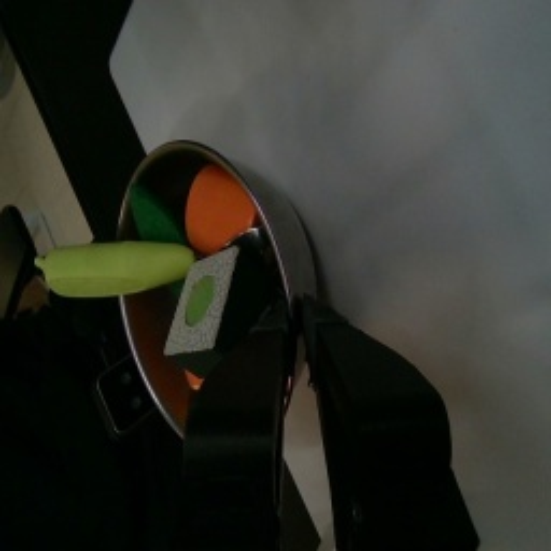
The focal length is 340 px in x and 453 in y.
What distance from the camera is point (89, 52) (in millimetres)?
265

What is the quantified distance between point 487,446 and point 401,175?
0.348 ft

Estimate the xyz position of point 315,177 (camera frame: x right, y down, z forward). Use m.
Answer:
(0.021, -0.039, 0.184)

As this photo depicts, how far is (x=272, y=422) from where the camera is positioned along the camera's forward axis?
72 mm

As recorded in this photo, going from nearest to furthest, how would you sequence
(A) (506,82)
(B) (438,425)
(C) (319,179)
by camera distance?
(B) (438,425) < (A) (506,82) < (C) (319,179)

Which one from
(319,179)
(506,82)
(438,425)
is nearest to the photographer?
(438,425)

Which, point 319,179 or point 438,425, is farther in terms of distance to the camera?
point 319,179

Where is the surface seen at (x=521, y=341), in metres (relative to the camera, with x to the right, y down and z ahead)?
(0.107, 0.022, 0.146)

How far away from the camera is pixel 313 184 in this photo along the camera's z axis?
18.6cm

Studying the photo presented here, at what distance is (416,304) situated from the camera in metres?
0.168

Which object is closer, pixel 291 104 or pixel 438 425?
pixel 438 425

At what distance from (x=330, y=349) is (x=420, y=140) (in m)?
0.099

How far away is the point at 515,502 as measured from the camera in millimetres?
158

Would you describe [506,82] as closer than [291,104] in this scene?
Yes

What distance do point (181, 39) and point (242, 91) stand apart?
53 millimetres

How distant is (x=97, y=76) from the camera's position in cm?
26.6

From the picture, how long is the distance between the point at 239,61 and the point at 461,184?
0.426 feet

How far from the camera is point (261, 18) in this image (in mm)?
185

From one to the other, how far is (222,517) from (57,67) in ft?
1.099

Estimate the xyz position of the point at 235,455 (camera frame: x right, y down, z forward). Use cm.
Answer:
(-0.9, 2.8, 7.0)

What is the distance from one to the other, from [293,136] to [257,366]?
123mm

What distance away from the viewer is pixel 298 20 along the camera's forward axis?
0.573ft

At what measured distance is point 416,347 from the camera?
171 mm
